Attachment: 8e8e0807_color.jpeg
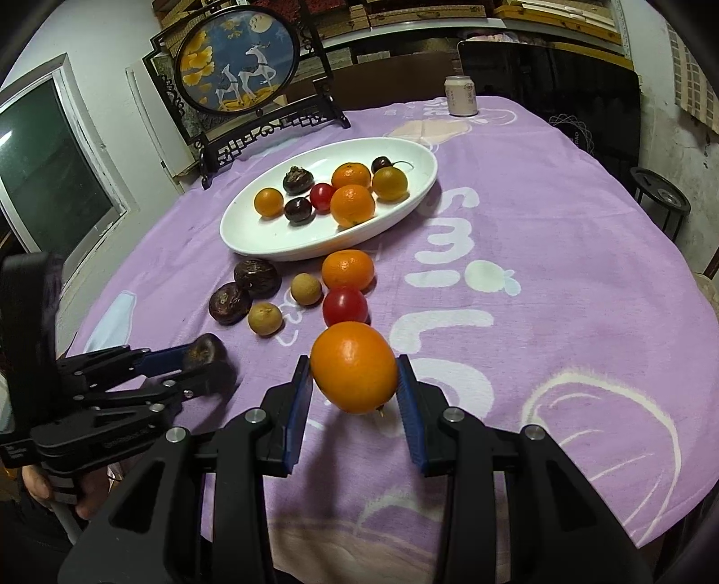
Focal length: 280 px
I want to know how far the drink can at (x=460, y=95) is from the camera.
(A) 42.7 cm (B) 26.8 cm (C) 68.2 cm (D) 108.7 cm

A

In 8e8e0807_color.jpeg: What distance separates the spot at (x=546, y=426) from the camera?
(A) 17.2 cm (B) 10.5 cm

B

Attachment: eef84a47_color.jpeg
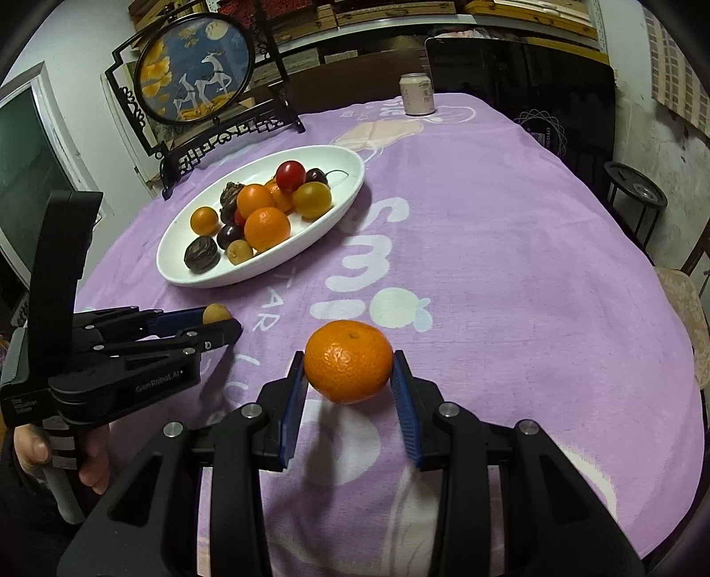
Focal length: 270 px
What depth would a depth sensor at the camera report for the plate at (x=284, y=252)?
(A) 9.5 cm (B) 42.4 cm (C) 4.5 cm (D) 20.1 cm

D

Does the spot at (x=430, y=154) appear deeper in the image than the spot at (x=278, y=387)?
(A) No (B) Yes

B

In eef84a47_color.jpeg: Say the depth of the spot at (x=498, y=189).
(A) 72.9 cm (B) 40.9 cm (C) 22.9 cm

C

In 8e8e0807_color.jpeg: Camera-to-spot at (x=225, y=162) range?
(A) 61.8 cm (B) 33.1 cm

A

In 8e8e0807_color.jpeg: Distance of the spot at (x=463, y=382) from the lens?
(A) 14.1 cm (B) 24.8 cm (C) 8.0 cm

A

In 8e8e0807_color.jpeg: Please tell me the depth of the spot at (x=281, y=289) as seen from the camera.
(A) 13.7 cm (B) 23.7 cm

B

